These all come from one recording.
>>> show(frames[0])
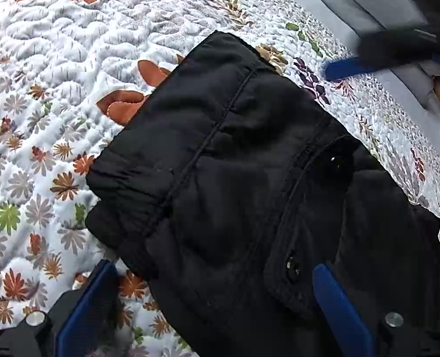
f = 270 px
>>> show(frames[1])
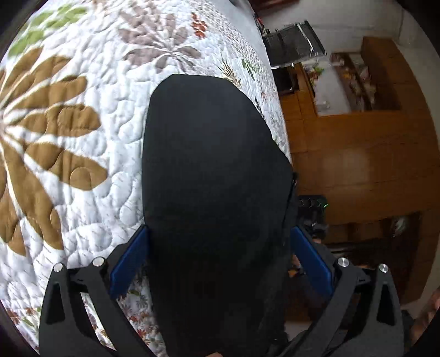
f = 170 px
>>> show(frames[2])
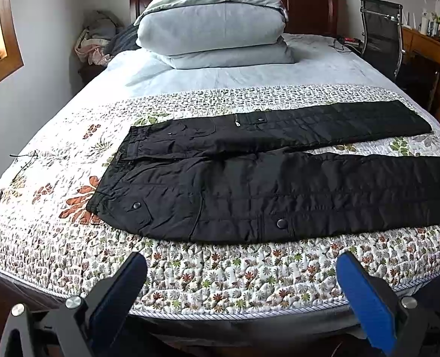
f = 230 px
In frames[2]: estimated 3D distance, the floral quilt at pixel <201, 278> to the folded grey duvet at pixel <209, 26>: 103.3 cm
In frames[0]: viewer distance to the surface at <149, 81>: 17.1 cm
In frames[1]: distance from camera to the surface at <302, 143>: 166.6 cm
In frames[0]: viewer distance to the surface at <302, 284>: 11.1 cm
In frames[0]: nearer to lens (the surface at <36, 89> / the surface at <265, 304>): The surface at <265, 304>
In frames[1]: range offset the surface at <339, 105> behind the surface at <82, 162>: 177.4 cm
